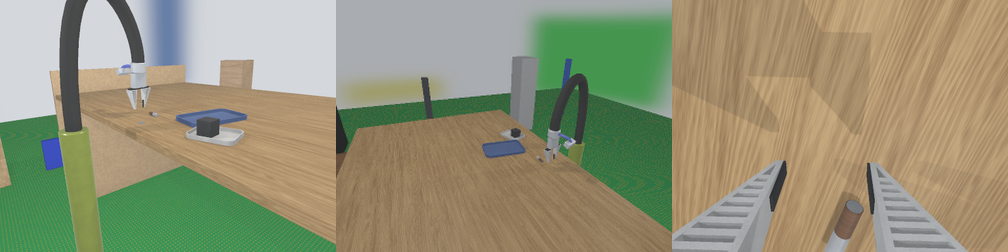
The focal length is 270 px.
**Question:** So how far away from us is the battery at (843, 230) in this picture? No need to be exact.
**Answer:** Roughly 20cm

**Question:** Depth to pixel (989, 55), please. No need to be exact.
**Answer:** Roughly 16cm

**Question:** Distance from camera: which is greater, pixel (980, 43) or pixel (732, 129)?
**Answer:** Pixel (732, 129)

